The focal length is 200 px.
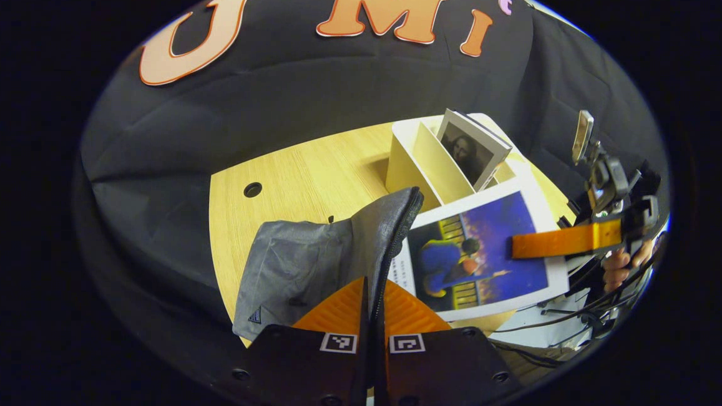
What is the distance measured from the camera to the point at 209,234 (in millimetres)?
450

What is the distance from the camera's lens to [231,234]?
0.416 meters

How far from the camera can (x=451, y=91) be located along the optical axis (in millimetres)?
657

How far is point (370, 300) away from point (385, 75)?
64.1cm

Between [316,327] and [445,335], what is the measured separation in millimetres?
59

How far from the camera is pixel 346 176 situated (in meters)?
0.537

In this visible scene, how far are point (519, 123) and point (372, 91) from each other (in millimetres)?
1032

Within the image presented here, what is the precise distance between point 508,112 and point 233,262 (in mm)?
1608

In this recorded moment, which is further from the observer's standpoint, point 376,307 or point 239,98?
point 239,98

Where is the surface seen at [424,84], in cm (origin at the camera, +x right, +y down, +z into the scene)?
(22.4, -48.9, 57.8)

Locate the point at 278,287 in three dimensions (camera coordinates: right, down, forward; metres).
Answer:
(-0.150, 0.172, 0.306)

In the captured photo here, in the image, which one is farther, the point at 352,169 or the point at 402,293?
the point at 352,169

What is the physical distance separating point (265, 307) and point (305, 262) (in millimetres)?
125

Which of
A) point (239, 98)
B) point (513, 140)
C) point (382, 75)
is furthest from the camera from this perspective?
point (513, 140)

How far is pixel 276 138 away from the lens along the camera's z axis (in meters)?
0.554

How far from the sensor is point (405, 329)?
2.97 inches

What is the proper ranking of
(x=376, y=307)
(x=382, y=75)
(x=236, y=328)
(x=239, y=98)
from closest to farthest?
1. (x=376, y=307)
2. (x=236, y=328)
3. (x=239, y=98)
4. (x=382, y=75)

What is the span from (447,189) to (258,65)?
555 mm

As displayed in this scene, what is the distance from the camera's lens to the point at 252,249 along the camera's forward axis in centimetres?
34.9

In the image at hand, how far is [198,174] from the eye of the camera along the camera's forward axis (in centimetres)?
49.5

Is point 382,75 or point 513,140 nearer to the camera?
point 382,75

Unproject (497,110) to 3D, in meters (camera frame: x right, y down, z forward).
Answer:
(0.837, -0.656, 0.895)

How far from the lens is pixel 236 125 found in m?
0.437
